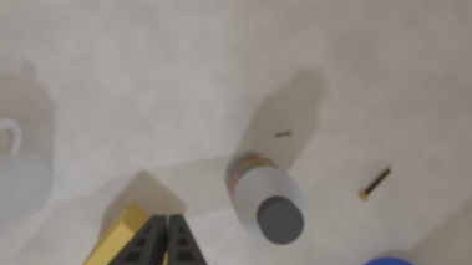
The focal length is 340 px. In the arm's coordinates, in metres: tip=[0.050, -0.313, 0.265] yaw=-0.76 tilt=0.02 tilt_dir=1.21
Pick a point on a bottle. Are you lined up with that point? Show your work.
Bottle: at (264, 198)
Going straight down, the gripper lands at: (182, 146)
Error right in the image ≈ 0.062 m
Error up in the image ≈ -0.021 m
Image right, in the arm's axes = (cos(yaw), sin(yaw)) = (cos(-0.76), sin(-0.76)) = (0.725, -0.689)
Image up, in the arm's axes = (-sin(yaw), cos(yaw)) = (0.689, 0.725)
Move = error right · image right + error up · image up = 0.062 · (0.725, -0.689) + (-0.021) · (0.689, 0.725) = (0.030, -0.058) m
New position = tip + move = (0.050, -0.313) + (0.030, -0.058) = (0.080, -0.371) m
Length of the move = √(0.030² + (-0.058)²) = 0.065 m
Lined up (within 0.02 m)? 0.065 ≥ 0.02, so no
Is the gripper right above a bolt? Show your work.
Bolt: at (374, 184)
Going straight down, the gripper lands at: (182, 146)
Error right in the image ≈ 0.194 m
Error up in the image ≈ -0.040 m
Image right, in the arm's axes = (cos(yaw), sin(yaw)) = (cos(-0.76), sin(-0.76)) = (0.725, -0.689)
Image up, in the arm's axes = (-sin(yaw), cos(yaw)) = (0.689, 0.725)
Move = error right · image right + error up · image up = 0.194 · (0.725, -0.689) + (-0.040) · (0.689, 0.725) = (0.113, -0.163) m
New position = tip + move = (0.050, -0.313) + (0.113, -0.163) = (0.163, -0.476) m
Length of the move = √(0.113² + (-0.163)²) = 0.198 m
Lined up (within 0.02 m)? 0.198 ≥ 0.02, so no
